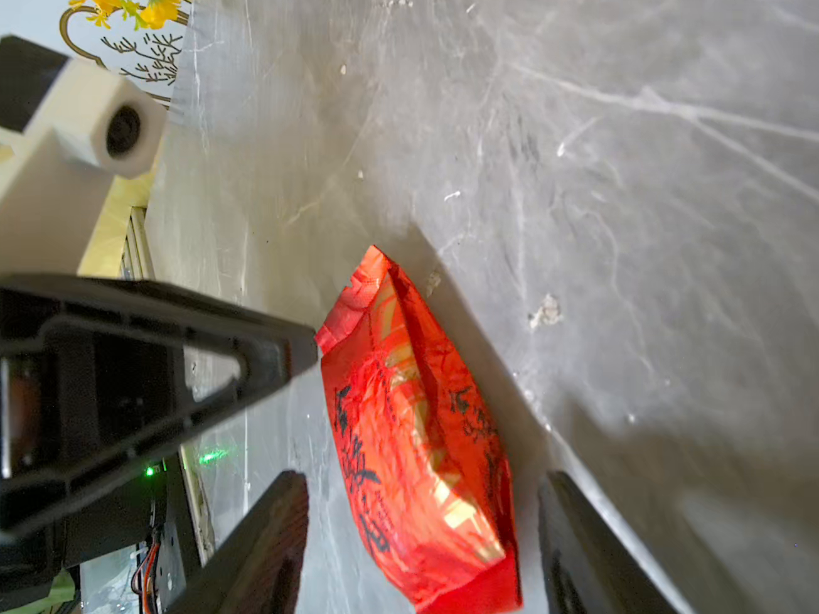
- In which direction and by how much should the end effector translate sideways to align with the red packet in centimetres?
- Right 0.2 cm.
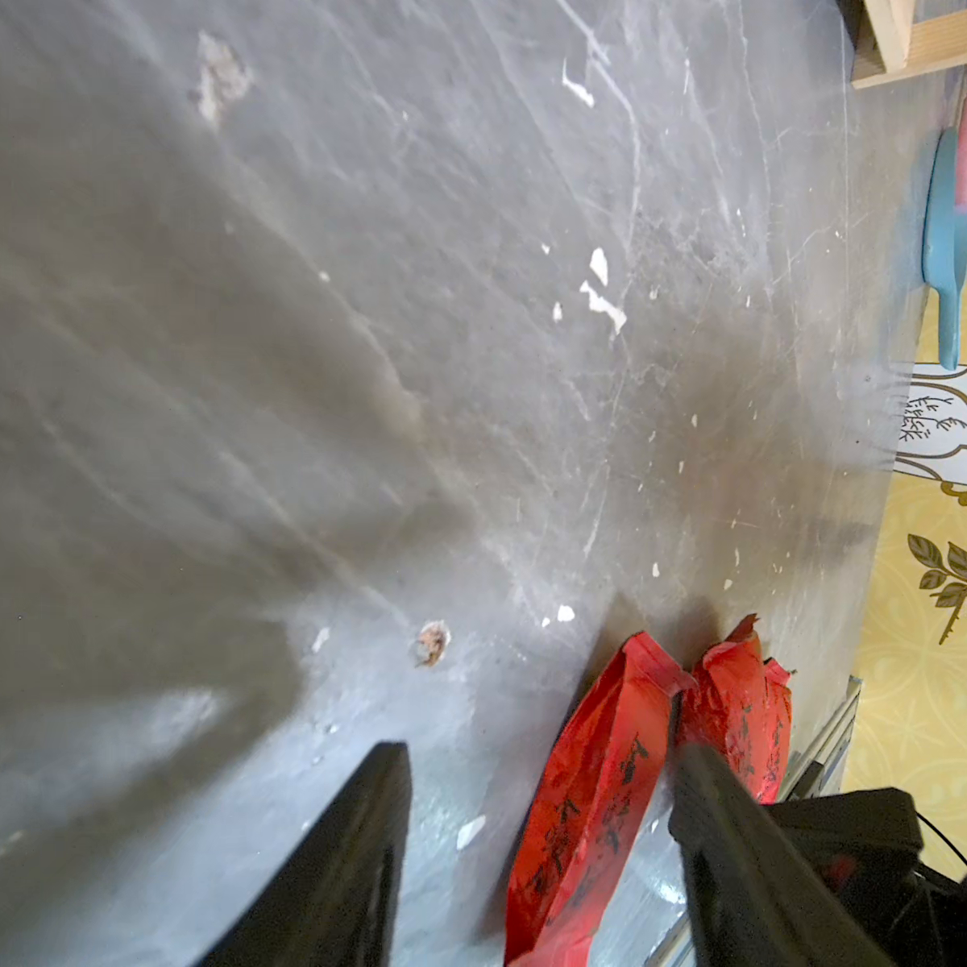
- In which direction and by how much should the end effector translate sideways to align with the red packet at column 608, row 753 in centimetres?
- Right 2.3 cm.
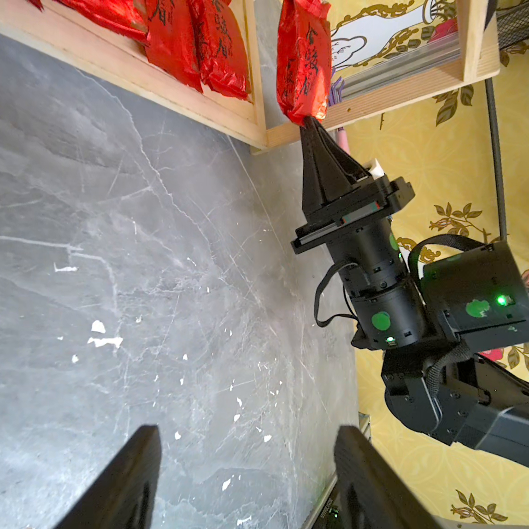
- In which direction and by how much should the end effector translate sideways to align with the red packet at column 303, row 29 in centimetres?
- Right 4.9 cm.
